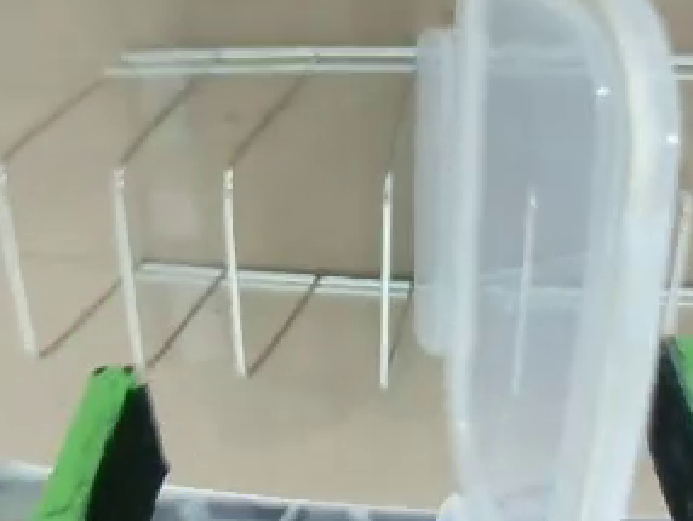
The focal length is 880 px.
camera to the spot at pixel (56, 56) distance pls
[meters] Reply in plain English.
The camera is 0.327 m from the spot at pixel (56, 56).
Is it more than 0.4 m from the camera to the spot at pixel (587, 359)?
nope
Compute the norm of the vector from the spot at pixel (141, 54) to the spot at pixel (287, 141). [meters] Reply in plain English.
0.064 m
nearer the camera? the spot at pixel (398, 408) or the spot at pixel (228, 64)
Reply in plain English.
That would be the spot at pixel (228, 64).
